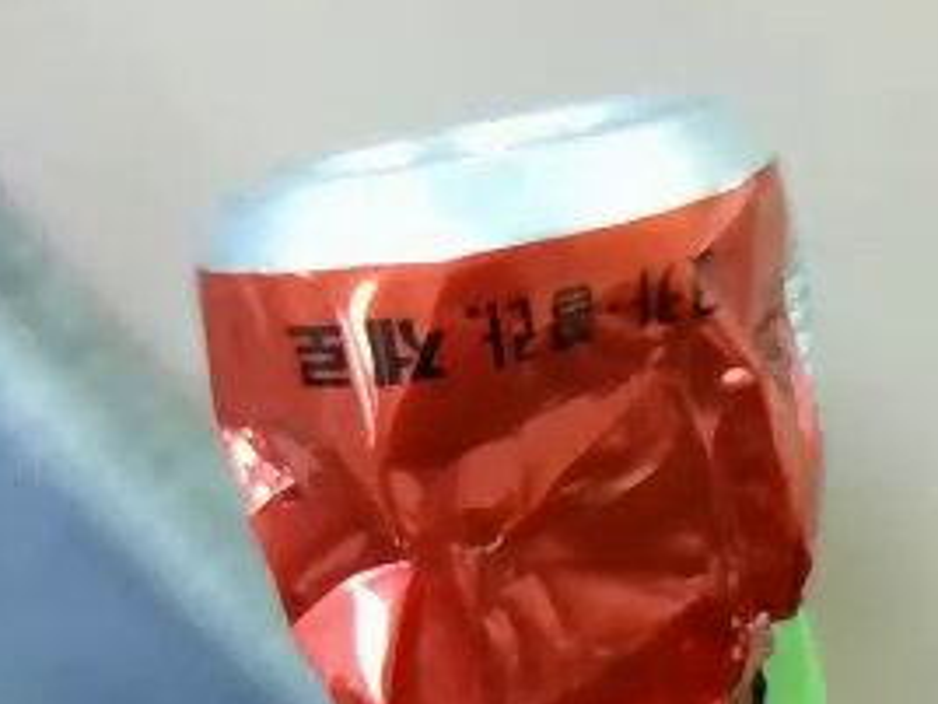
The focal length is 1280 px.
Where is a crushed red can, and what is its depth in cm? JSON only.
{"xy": [512, 390], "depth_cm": 9.6}
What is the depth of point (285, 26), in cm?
32.4
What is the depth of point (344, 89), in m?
0.323
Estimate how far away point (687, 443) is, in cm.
10.2
